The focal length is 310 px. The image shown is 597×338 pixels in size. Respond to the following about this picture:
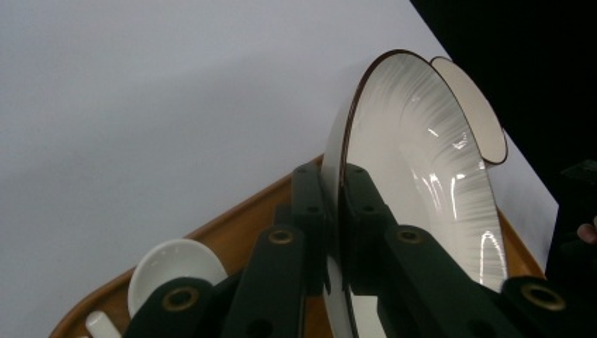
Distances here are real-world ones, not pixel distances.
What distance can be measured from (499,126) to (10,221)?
374 mm

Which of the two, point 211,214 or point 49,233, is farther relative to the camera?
point 211,214

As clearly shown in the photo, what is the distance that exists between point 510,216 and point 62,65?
491mm

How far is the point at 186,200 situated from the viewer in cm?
17.2

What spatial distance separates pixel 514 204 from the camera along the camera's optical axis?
16.85 inches

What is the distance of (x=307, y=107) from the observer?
0.258 metres

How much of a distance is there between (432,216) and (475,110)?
174 millimetres

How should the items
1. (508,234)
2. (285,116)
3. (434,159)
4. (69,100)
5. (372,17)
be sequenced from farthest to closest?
(372,17) → (508,234) → (285,116) → (434,159) → (69,100)

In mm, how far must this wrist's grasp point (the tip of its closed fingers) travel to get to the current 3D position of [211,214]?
89

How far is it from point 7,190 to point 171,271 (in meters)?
0.078

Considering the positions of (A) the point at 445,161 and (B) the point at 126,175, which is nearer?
(B) the point at 126,175

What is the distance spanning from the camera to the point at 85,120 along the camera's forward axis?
0.523 feet

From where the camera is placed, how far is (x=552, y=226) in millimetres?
478

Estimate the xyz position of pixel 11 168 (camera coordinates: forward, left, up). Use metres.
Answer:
(0.135, 0.127, 0.000)

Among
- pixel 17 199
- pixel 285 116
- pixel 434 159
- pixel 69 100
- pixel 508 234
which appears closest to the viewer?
pixel 17 199

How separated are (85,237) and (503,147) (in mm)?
334

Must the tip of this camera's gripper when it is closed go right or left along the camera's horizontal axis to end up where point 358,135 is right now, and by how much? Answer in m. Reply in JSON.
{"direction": "right", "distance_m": 0.023}

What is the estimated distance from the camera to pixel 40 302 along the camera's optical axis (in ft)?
0.402

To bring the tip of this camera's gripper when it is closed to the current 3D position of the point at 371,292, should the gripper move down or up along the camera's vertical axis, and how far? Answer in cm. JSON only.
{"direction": "down", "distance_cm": 2.5}

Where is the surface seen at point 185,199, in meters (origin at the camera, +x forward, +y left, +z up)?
(0.172, 0.064, -0.017)

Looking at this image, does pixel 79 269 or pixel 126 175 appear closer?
pixel 79 269

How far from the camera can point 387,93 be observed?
171 mm

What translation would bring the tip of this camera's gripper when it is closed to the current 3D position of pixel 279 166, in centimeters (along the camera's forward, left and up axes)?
(10.5, 2.3, 0.9)

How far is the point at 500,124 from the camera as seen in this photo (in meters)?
0.307

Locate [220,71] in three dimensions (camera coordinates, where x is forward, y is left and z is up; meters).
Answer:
(0.221, 0.057, 0.071)

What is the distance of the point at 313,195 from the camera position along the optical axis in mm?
88

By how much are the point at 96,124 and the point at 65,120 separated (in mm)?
13
